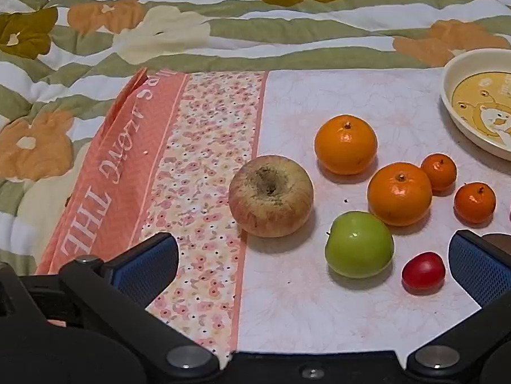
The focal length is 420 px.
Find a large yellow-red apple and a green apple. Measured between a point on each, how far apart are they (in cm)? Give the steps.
Large yellow-red apple: at (271, 192), depth ≈ 34.4 cm
Green apple: at (359, 243), depth ≈ 31.7 cm
Offset in the image plane ≈ 7.9 cm
Depth offset = 34.4 - 31.7 = 2.7 cm
Distance = √(offset in the image plane² + depth offset²) = √(7.9² + 2.7²) = 8.3 cm
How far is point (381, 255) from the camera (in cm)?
31.8
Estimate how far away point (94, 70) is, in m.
0.918
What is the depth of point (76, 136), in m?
0.774
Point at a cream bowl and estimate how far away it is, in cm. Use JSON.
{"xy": [485, 59], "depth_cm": 51.8}
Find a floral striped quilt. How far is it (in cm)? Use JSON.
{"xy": [59, 39], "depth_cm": 95.7}
